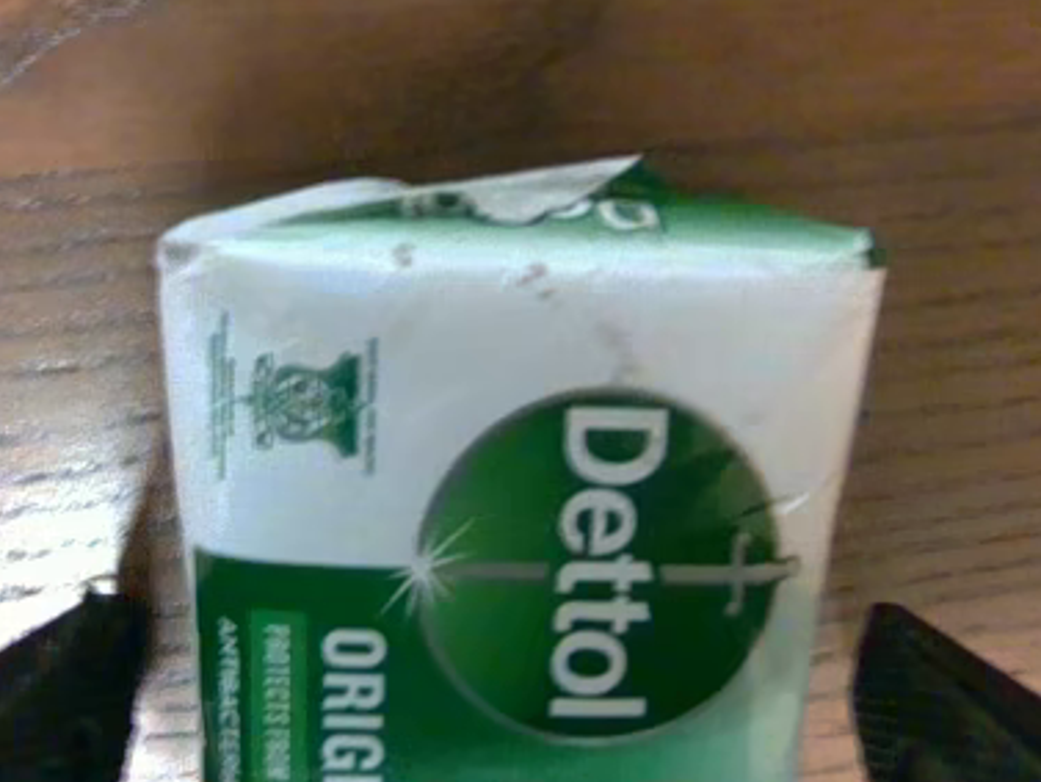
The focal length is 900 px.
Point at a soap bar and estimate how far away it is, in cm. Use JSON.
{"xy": [542, 515], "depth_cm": 6.6}
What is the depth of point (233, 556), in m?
0.066
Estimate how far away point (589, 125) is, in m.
0.089
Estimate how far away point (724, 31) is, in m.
0.087
